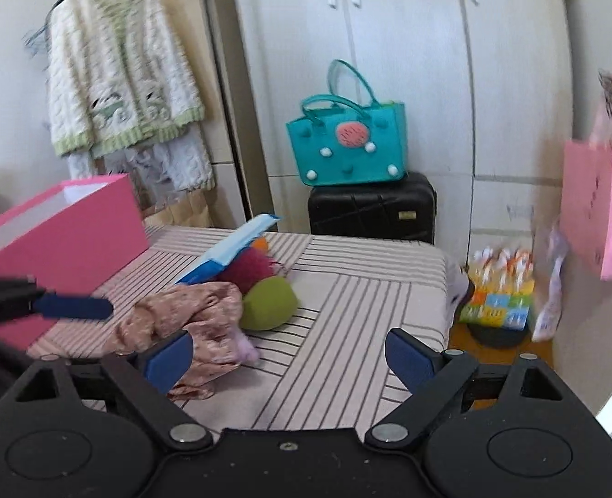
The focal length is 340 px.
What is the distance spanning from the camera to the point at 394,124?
0.807 m

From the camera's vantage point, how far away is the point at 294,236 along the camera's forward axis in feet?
1.382

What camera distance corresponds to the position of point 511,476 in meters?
0.038

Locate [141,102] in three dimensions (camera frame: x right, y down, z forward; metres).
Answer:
(-0.549, -0.504, 0.988)

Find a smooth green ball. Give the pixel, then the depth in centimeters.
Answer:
[269,304], 26.5 centimeters

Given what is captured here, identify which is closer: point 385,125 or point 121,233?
point 121,233

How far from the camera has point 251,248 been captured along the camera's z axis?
0.986 feet

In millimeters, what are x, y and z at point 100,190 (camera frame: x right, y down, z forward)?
(-245, -73, 353)

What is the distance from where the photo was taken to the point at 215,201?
4.725 ft

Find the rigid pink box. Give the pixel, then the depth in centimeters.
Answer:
(62, 232), 30.9 centimeters

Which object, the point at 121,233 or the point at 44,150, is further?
the point at 44,150

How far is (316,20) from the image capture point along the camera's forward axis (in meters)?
0.869

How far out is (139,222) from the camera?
422mm

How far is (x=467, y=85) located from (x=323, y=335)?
35.92 inches

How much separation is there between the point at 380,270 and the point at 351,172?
2.016ft

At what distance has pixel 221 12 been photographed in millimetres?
1061

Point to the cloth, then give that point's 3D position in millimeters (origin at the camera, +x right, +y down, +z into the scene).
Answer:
(195, 320), at (-70, 45, 207)

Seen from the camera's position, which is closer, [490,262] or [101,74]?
[101,74]

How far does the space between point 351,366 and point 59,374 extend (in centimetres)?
19.6

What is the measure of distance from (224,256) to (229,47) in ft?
3.993
